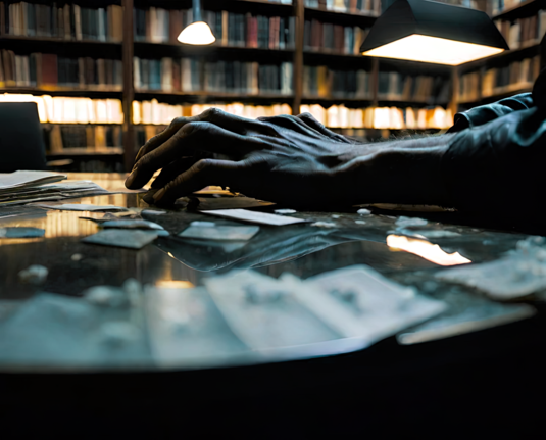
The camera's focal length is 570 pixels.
Prompt: How long is the shelf board @ (212,94) from one end to the other? Report lengths in m. Tell me briefly.
Response: around 0.85 meters

Prompt: depth from camera for the shelf board @ (212,94)
Report lengths in m. Tell me briefly.
Response: Around 3.05 meters.

